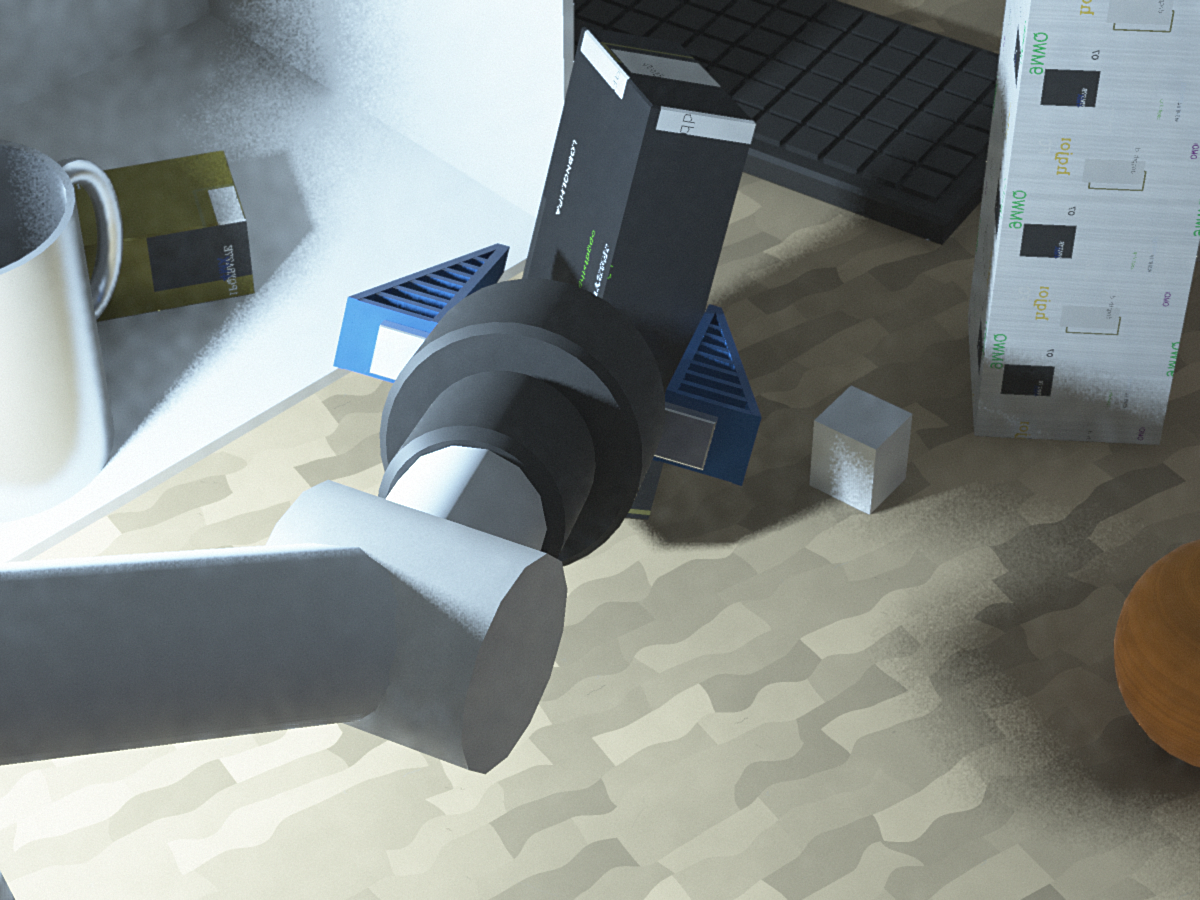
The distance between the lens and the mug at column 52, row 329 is 91 cm.
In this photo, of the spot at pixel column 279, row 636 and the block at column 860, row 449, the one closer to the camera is the spot at pixel column 279, row 636.
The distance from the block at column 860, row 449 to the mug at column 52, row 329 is 30 cm.
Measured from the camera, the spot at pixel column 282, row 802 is 85 cm away.
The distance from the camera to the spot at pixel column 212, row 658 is 57 cm.
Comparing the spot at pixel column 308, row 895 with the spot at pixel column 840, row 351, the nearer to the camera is the spot at pixel column 308, row 895.
